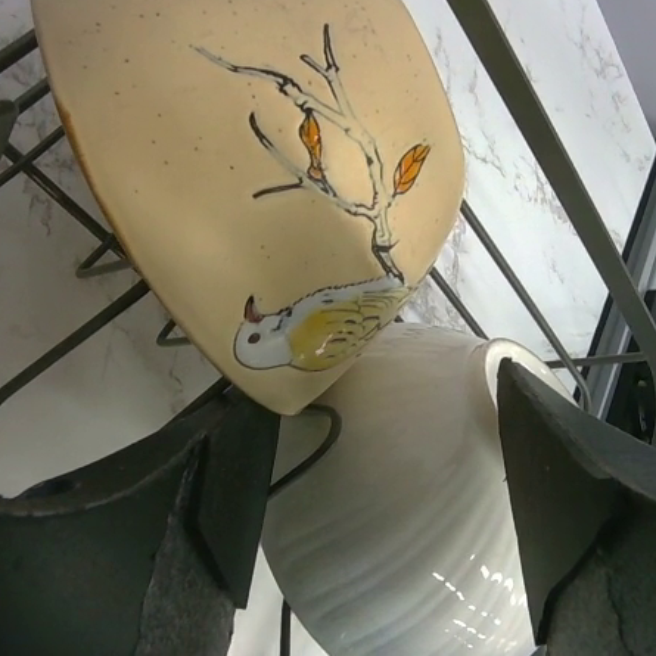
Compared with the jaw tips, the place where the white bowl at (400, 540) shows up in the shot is lower.
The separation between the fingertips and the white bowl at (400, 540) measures 40 mm.
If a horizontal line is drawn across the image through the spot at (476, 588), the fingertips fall above it.
